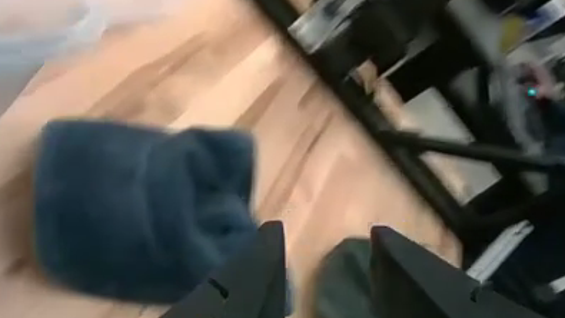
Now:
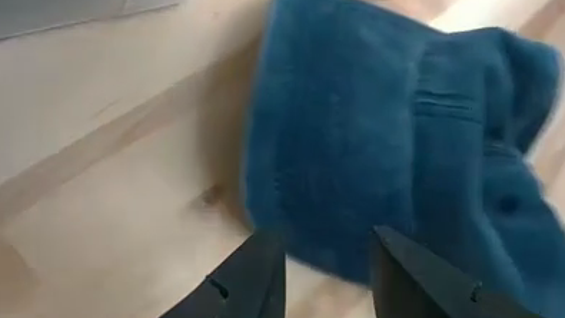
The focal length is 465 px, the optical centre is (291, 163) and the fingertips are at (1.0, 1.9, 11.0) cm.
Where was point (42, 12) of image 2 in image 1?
out of view
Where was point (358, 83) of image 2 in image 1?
[103, 179]
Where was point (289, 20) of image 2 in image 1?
[54, 148]
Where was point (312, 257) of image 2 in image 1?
[100, 290]
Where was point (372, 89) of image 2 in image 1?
[113, 180]
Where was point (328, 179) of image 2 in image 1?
[92, 237]
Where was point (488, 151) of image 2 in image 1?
[204, 199]
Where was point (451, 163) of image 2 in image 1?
[172, 213]
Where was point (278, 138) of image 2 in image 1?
[56, 220]
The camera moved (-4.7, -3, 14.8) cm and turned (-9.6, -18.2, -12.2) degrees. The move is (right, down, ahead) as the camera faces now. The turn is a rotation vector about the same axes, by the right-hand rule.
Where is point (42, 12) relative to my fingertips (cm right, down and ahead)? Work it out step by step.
Match in image 1: out of view, so can't triangulate
Estimated depth ≈ 17.6 cm
Right of the camera ≈ -9.6 cm
Down from the camera ≈ -5.8 cm
From the fingertips = (right, down, depth) - fingertips = (-9.6, -5.8, 17.6) - (1.0, 1.9, 11.0) = (-10.6, -7.7, 6.6) cm
Between the fingers? no
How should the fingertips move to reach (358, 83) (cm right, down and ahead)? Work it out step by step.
Match in image 1: (103, 179)
Lens distortion: small
Corrected for the turn = (103, 179) rotated by (9.6, 18.2, 12.2) degrees = (267, 80)
Parallax in x = 267 - 358 = -91 px
Pixels from centre = 267 - 291 = -24 px
Depth = (focal length × move right - pixels from centre × move ahead) / parallax = (465 × (-4.7) - (-24) × 14.8) / (-91) = (-2185.5 - (-355.2)) / (-91) = -1830.3 / (-91) = 20.1 cm
Right of the camera = (x - centre x) × depth / focal length = (358 - 291) × 20.1 / 465 = 2.9 cm
Down from the camera = (y - centre y) × depth / focal length = (83 - 163) × 20.1 / 465 = -3.5 cm
From the fingertips = (right, down, depth) - fingertips = (2.9, -3.5, 20.1) - (1.0, 1.9, 11.0) = (1.9, -5.4, 9.1) cm
Between the fingers? no
